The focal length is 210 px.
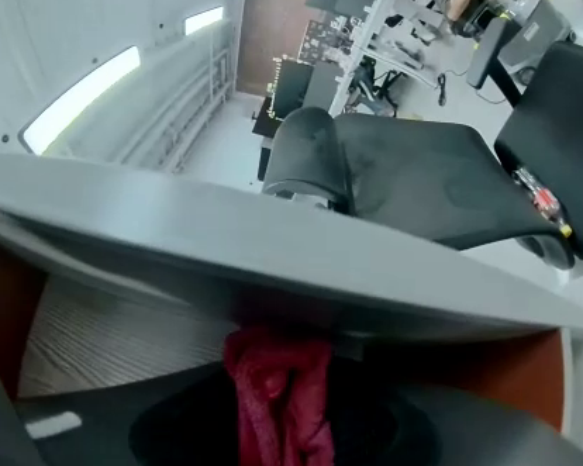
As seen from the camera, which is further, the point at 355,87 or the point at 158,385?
the point at 355,87

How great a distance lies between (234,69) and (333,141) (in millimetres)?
5309

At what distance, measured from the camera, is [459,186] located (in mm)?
374

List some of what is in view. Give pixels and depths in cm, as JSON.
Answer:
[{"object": "red cloth", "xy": [283, 434], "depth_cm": 6.9}]

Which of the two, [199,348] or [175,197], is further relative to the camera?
[199,348]

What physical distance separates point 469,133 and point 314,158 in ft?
1.674

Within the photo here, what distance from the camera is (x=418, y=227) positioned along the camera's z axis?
0.325 meters

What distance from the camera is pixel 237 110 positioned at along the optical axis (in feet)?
14.281

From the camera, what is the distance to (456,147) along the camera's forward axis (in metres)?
0.460

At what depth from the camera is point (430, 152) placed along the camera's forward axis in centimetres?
45.3

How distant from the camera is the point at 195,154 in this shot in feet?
12.135

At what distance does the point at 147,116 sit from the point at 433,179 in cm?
326.3

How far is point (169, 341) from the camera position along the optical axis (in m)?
0.119

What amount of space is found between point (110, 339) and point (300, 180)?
1.001 feet

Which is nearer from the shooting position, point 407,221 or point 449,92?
point 407,221

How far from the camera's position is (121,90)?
1718mm

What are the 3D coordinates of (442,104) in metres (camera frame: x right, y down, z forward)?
(1.262, -1.095, 1.449)

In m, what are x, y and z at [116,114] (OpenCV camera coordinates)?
(-1.876, -1.330, 1.766)
